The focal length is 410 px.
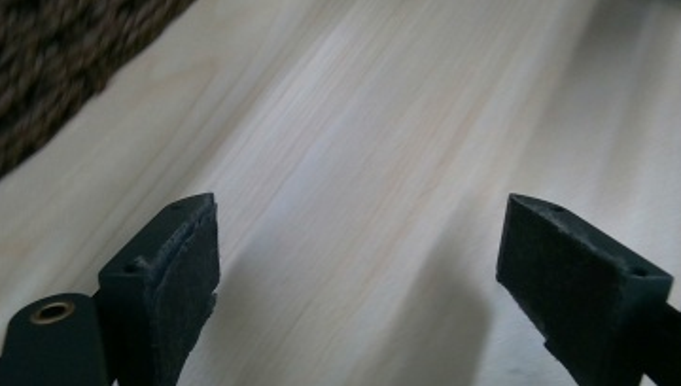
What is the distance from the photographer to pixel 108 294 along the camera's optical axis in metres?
0.062

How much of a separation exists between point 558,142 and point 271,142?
9.3 cm

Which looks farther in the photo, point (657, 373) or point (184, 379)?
point (184, 379)

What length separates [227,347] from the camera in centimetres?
10.3

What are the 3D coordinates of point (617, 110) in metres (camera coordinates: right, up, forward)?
(0.095, 0.028, 0.143)

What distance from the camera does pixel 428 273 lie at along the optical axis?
0.115 meters

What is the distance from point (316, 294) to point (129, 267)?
56 millimetres

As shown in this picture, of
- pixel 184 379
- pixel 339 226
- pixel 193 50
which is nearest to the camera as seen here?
pixel 184 379

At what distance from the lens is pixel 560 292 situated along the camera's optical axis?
0.255ft

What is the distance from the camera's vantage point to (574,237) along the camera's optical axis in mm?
75

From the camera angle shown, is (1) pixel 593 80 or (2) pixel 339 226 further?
(1) pixel 593 80

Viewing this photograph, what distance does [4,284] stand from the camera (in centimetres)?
10.5

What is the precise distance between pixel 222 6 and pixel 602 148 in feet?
0.471

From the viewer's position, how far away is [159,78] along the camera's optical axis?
138mm

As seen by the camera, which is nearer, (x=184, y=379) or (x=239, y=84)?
(x=184, y=379)

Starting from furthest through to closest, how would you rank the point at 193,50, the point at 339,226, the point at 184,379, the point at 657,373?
the point at 193,50 > the point at 339,226 > the point at 184,379 > the point at 657,373

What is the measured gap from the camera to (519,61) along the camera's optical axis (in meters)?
0.151

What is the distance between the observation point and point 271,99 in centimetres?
13.8

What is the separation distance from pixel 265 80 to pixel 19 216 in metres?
0.085

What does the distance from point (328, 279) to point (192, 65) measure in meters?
0.089

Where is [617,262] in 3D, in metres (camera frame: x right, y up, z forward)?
(0.044, -0.011, 0.067)

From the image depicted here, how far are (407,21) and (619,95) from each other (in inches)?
3.11

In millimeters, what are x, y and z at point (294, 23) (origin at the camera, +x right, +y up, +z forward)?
(-18, 64, 154)
